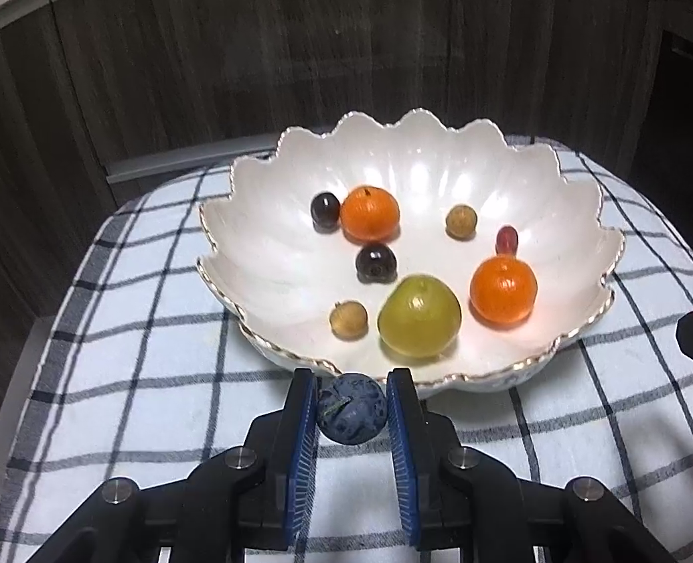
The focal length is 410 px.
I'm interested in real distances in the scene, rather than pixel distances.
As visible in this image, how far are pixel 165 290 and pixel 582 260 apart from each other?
0.310 m

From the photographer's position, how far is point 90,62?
47.5cm

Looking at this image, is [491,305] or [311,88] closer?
[491,305]

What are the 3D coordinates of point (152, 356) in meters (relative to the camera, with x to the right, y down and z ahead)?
(-0.134, 0.052, 0.260)

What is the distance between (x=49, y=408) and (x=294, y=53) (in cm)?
53.4

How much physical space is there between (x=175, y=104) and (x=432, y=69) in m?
0.398

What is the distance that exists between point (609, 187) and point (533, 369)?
31.8cm

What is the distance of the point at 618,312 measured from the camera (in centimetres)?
26.0

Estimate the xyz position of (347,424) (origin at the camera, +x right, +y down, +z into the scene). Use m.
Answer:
(0.000, 0.040, 0.111)

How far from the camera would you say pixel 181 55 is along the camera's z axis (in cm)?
50.2

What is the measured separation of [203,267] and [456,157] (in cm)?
24.8

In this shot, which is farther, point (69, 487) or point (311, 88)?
point (311, 88)

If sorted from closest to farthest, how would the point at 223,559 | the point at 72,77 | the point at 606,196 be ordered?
the point at 223,559 < the point at 606,196 < the point at 72,77

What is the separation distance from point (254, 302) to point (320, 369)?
0.082 m

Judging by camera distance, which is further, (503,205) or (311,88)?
(311,88)

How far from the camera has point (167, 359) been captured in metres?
0.259

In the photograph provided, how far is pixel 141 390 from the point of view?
240 millimetres

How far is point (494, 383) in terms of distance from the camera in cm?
17.4

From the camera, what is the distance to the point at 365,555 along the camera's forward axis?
168 millimetres

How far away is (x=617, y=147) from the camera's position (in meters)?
0.671

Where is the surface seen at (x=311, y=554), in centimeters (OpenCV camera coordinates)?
(-1.8, 13.3, 16.9)

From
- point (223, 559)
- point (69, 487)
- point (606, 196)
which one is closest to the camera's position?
point (223, 559)

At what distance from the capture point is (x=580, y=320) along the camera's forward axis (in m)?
0.193
